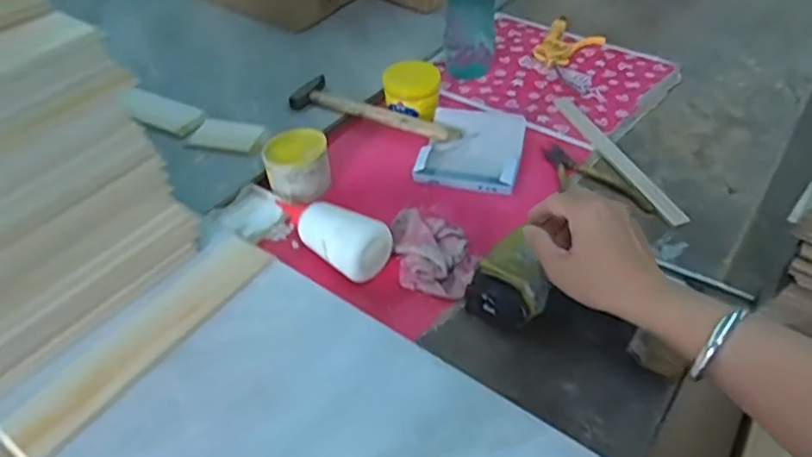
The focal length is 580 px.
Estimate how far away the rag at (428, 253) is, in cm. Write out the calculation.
Edge pixels: (434, 214), (434, 296)
Physical size parallel to the image plane ≈ 8.7 cm
Apparent size = 296 - 214 = 82 px
Distance from the camera = focal length × physical size / apparent size = 580 × 8.7 / 82 = 61.5 cm
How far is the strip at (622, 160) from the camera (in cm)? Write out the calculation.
Edge pixels: (556, 99), (682, 224)
Physical size parallel to the image plane ≈ 23.0 cm
Apparent size = √((682 - 556)² + (224 - 99)²) = 177 px
Distance from the camera = focal length × physical size / apparent size = 580 × 23.0 / 177 = 75.4 cm
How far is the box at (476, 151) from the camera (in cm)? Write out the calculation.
Edge pixels: (419, 150), (519, 164)
Physical size parallel to the image plane ≈ 13.1 cm
Apparent size = √((519 - 419)² + (164 - 150)²) = 101 px
Distance from the camera = focal length × physical size / apparent size = 580 × 13.1 / 101 = 75.2 cm
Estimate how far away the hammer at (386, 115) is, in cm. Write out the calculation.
Edge pixels: (289, 96), (462, 132)
Physical size parallel to the image plane ≈ 24.5 cm
Apparent size = √((462 - 289)² + (132 - 96)²) = 177 px
Distance from the camera = focal length × physical size / apparent size = 580 × 24.5 / 177 = 80.3 cm
